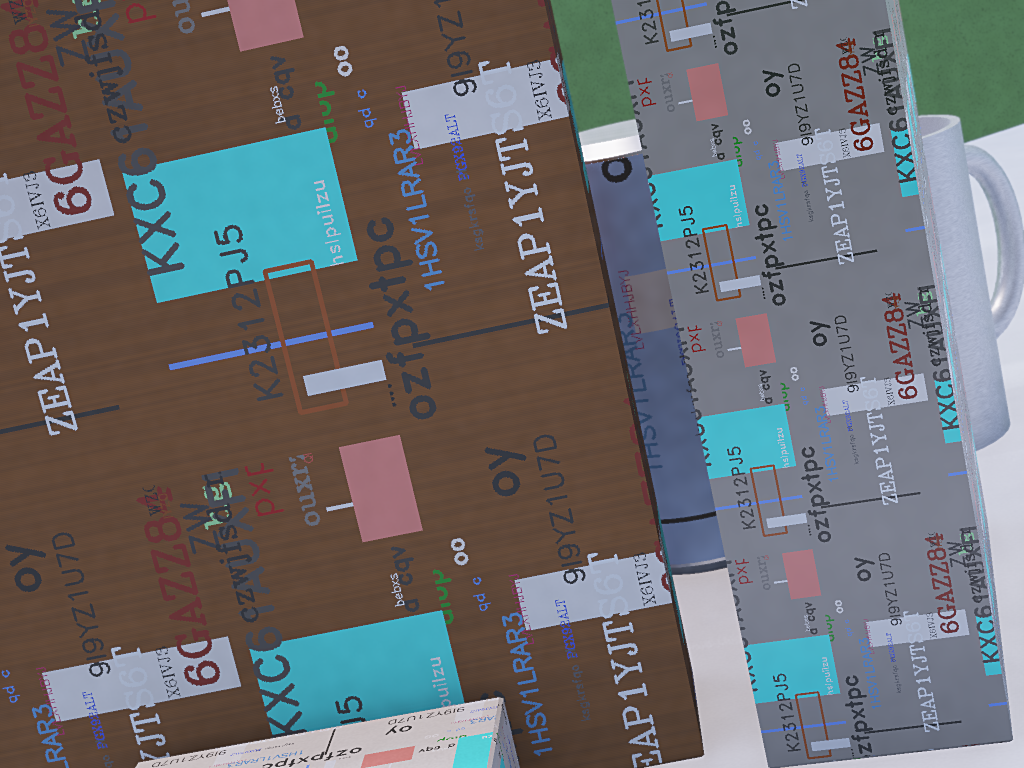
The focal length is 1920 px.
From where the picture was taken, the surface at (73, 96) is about 42.6 cm away.
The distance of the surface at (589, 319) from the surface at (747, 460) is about 4.8 cm.
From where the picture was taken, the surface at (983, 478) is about 61.0 cm away.
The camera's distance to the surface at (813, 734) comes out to 43.9 cm.
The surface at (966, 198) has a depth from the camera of 63.2 cm.
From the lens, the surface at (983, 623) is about 42.4 cm away.
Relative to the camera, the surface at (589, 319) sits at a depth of 43.4 cm.
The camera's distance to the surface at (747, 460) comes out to 42.5 cm.
